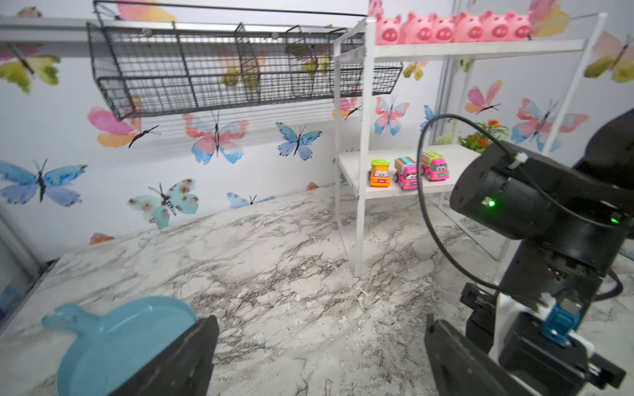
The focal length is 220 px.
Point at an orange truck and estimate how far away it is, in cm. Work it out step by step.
Pixel: (379, 174)
Edge pixels: (380, 159), (380, 186)
Span in pixels = 186 - 159 = 27 px
Real span ≈ 3.9 cm
Depth = focal length · real span / span in pixels = 220 · 3.9 / 27 = 31.8 cm
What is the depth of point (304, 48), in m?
0.556
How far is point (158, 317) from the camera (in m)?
0.343
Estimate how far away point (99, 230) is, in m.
0.517
